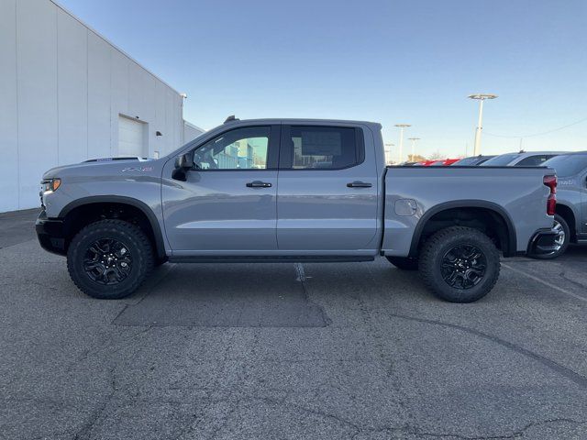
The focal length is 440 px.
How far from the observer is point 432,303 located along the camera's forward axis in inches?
202

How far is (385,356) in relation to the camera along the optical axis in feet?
12.0

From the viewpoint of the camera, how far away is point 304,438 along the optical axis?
254 cm

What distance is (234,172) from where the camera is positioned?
4945 millimetres

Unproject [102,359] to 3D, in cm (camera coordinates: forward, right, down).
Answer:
(353, -153, 112)

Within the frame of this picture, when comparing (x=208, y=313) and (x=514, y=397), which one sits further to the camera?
(x=208, y=313)

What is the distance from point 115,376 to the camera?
3258 mm

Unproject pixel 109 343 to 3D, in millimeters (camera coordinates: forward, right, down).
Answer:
(3852, -1612, 1081)

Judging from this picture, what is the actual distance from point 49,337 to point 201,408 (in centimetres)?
195

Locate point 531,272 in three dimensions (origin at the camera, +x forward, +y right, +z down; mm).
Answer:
(6898, 3737, 828)

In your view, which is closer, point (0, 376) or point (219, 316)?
point (0, 376)

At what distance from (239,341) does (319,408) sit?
1.26 m

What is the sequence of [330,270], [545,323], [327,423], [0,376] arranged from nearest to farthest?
1. [327,423]
2. [0,376]
3. [545,323]
4. [330,270]

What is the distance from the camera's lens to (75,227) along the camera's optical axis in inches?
204

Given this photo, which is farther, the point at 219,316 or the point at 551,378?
the point at 219,316

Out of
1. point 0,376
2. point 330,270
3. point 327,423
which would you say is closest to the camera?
point 327,423

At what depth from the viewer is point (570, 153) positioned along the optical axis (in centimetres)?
860

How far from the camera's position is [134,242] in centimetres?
491

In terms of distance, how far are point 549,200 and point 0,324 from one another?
5.97m

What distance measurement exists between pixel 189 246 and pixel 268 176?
119 cm

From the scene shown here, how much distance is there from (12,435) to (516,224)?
5032 mm

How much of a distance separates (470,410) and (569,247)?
7.98 m

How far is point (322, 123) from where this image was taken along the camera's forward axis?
5.18 meters
